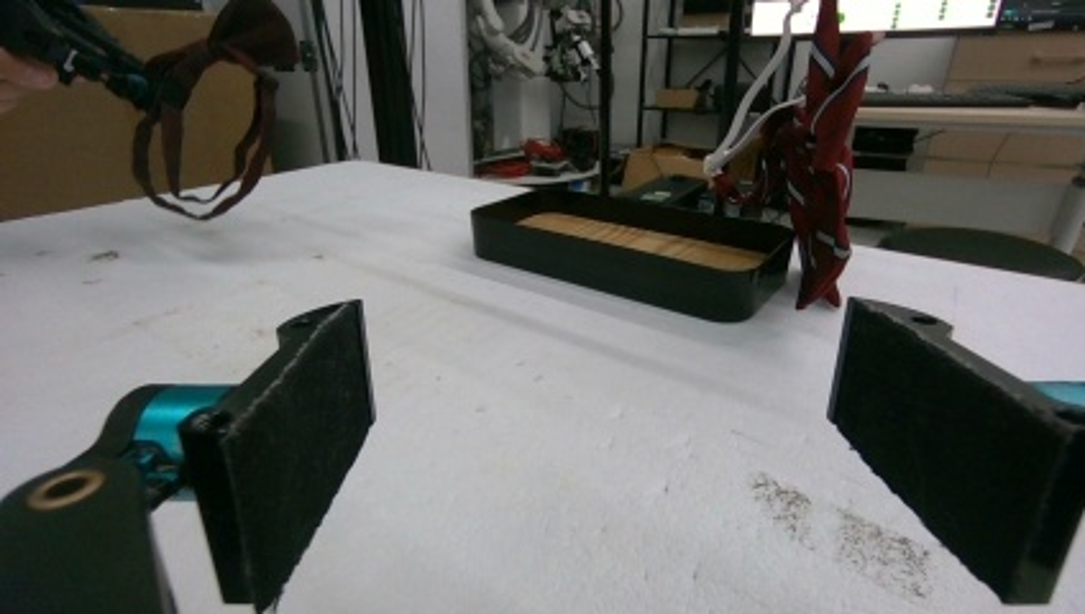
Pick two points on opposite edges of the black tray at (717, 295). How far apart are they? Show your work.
True size: about 19.6 cm
Edges: (474, 229), (785, 279)
Size in pixels = sqrt((785 - 474)^2 + (279 - 229)^2) = 315 px
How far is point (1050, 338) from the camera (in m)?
0.274
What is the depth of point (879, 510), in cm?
17.5
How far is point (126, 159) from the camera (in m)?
1.606
